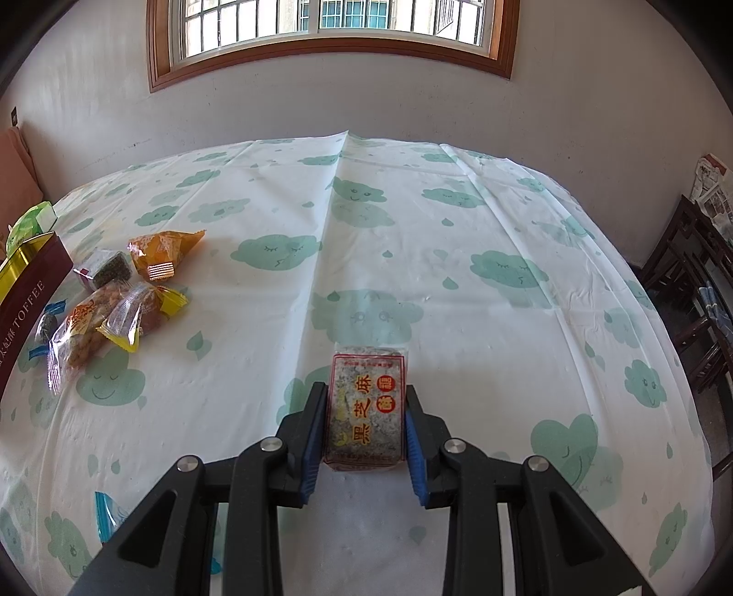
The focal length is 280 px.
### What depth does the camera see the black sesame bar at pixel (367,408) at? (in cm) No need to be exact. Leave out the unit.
10

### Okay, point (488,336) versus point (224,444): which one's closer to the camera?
point (224,444)

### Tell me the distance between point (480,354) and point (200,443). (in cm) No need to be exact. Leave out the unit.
15

